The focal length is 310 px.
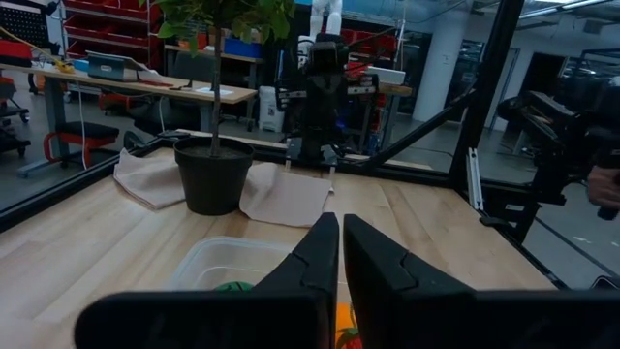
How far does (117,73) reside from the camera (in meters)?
2.042

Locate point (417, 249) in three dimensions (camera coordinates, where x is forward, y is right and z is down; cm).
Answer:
(48.3, 16.1, 11.1)

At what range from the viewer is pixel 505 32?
639 mm

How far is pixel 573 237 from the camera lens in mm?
2716

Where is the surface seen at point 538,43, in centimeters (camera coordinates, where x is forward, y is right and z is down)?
(500.9, 364.3, -216.8)

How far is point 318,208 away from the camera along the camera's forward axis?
552 mm

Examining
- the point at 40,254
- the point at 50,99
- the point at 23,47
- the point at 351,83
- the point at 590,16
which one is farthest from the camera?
the point at 590,16

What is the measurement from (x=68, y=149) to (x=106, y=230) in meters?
2.748

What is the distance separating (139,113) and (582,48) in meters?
6.328

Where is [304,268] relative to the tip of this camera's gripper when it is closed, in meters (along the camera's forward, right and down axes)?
(-0.042, -0.012, 0.000)

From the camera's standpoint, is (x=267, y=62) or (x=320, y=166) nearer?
(x=320, y=166)

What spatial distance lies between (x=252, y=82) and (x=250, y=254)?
4094 millimetres

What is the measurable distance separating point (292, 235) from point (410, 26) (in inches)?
211.86

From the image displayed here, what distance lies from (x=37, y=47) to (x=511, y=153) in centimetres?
603.4

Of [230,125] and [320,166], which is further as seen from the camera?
[230,125]

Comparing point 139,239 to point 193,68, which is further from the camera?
point 193,68

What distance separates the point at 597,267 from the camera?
2278mm

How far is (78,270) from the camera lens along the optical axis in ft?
1.093

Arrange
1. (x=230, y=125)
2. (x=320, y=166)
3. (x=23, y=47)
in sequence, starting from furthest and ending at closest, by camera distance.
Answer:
1. (x=230, y=125)
2. (x=23, y=47)
3. (x=320, y=166)

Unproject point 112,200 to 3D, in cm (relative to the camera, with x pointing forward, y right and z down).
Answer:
(47.9, -30.7, 3.5)

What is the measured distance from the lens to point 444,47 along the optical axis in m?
5.008

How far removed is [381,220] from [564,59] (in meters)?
6.207

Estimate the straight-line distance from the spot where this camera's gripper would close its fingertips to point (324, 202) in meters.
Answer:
0.472

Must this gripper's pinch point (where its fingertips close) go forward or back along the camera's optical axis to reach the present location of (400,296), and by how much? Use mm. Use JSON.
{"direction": "back", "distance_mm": 52}

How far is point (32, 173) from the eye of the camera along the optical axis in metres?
2.316

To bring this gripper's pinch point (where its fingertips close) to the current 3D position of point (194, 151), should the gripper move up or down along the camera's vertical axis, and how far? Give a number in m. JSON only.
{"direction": "up", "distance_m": 0.060}

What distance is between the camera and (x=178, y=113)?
2.568 metres
